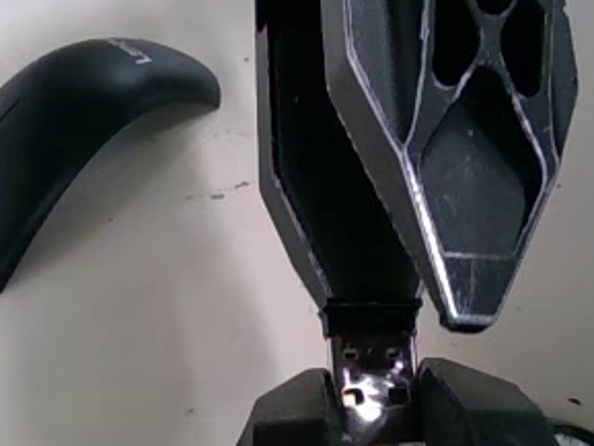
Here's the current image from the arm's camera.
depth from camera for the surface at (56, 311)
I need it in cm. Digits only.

23.3

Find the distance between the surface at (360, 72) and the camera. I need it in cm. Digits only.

8.0

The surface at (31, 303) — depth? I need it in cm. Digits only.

23.7

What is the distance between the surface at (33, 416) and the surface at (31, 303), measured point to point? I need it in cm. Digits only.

4.0

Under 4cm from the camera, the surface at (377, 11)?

no

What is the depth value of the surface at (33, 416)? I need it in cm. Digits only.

20.9

